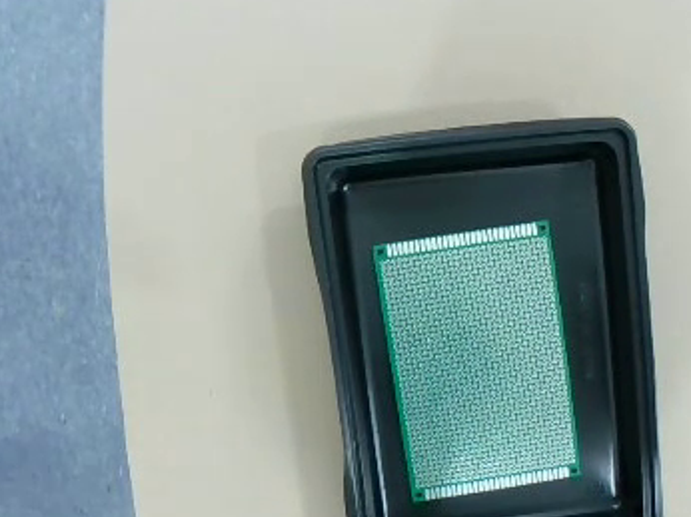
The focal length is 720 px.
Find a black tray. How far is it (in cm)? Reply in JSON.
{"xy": [566, 174], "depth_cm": 30.8}
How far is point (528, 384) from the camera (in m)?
0.324
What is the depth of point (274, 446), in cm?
33.3
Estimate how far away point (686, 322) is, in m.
0.322
